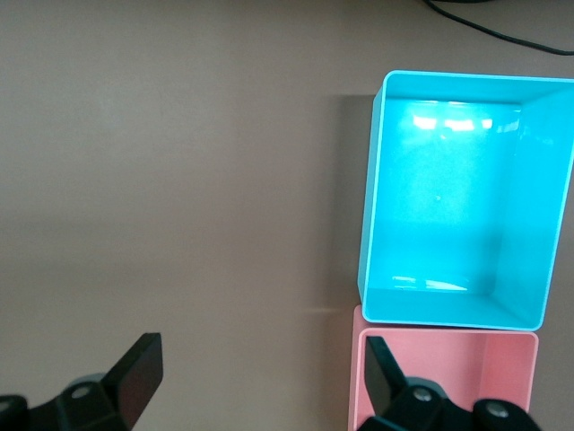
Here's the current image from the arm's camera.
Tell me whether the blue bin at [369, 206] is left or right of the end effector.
right

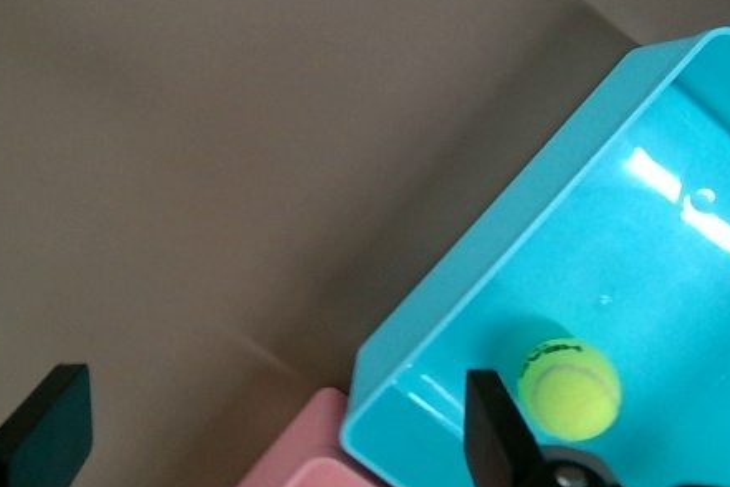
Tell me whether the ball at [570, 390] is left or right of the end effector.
right

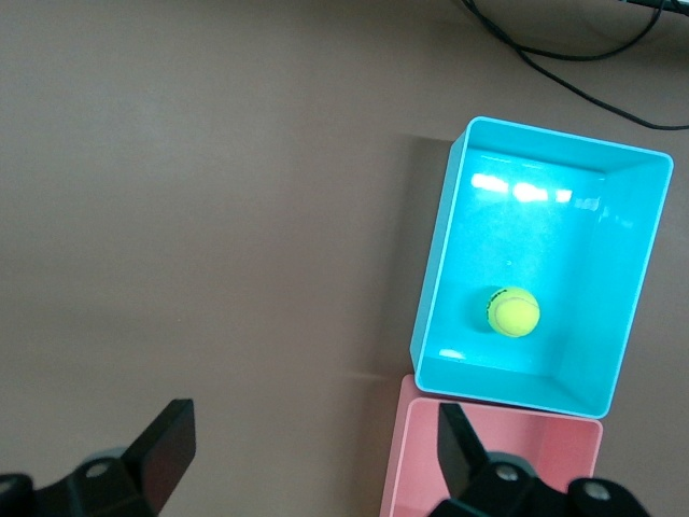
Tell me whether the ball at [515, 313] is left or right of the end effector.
right

